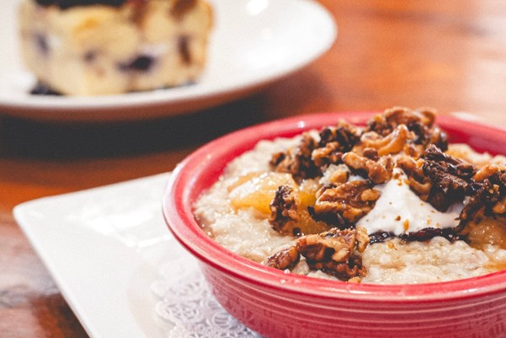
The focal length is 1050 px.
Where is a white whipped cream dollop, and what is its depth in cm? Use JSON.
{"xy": [406, 211], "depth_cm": 38.0}
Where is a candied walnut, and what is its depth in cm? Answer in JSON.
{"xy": [413, 127], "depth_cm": 42.7}
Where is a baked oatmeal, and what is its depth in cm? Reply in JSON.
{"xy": [384, 203], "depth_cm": 38.5}
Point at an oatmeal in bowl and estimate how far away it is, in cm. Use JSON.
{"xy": [385, 229], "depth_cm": 38.1}
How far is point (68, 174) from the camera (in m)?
0.552
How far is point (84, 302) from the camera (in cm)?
40.4
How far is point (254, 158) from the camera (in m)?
0.449
